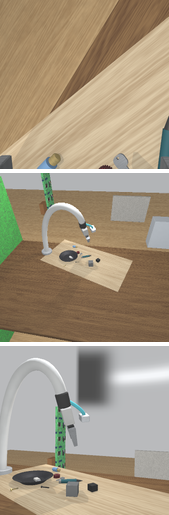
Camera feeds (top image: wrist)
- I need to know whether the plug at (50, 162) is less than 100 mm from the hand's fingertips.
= nope
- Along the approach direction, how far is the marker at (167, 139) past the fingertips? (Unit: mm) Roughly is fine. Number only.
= 112
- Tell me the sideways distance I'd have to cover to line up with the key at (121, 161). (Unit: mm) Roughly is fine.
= right by 30
